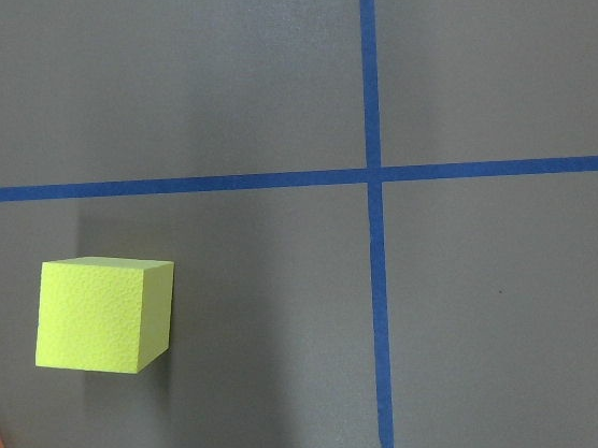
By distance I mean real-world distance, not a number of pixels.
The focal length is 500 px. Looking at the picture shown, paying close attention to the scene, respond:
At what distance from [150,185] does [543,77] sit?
0.912 feet

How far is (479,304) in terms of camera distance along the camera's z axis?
0.340 meters

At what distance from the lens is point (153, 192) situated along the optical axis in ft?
1.133

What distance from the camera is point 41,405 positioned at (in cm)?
35.4

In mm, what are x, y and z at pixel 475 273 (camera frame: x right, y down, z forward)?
(120, 34, 340)

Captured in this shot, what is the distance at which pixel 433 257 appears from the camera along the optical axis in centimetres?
34.0

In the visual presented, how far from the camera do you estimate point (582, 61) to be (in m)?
0.332

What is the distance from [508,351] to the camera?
34.1cm

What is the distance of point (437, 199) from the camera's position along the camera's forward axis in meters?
0.339

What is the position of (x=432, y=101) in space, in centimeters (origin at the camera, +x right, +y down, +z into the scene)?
(9.1, -8.3, 33.6)

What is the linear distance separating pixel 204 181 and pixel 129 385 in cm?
15.4

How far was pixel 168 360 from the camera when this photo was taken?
34.9cm

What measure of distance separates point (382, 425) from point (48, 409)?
9.30 inches

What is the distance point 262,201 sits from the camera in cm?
34.3

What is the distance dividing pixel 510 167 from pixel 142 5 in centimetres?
27.6

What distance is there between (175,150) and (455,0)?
0.709 ft

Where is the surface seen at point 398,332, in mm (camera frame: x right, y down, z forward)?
(68, 74, 343)

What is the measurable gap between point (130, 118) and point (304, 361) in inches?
8.20
